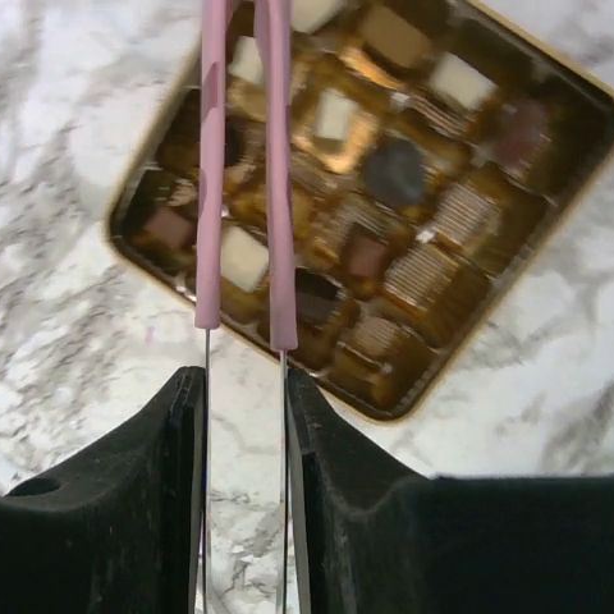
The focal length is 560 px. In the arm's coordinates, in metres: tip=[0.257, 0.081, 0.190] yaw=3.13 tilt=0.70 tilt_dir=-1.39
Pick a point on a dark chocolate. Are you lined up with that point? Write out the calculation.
Dark chocolate: at (393, 175)
Where the gripper would land if lowered vertically: (304, 294)
Gap right in the picture: about 0.044 m
Gap up in the picture: about 0.060 m
Picture right, in the arm's axes = (cos(yaw), sin(yaw)) = (cos(3.13), sin(3.13)) = (-1.000, 0.012)
Picture up, in the arm's axes = (-sin(yaw), cos(yaw)) = (-0.012, -1.000)
Move = gap right * picture right + gap up * picture up = 0.044 * (-1.000, 0.012) + 0.060 * (-0.012, -1.000) = (-0.045, -0.059) m
Target = tip + move = (0.257, 0.081) + (-0.045, -0.059) = (0.212, 0.022) m
Distance to move = sqrt((-0.045)^2 + (-0.059)^2) = 0.074 m
Lined up (within 0.02 m)? 0.074 >= 0.02, so no
